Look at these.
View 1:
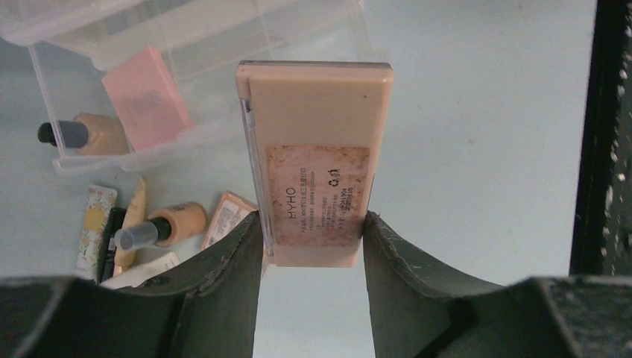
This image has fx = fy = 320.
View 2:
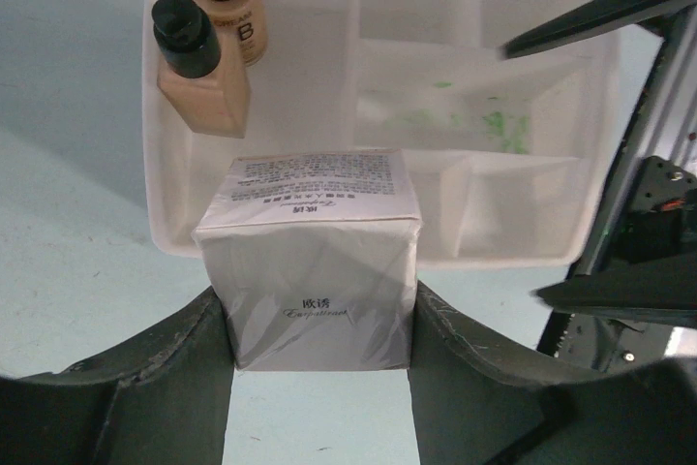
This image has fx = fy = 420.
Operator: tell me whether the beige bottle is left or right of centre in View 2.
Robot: left
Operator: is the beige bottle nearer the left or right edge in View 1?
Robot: left
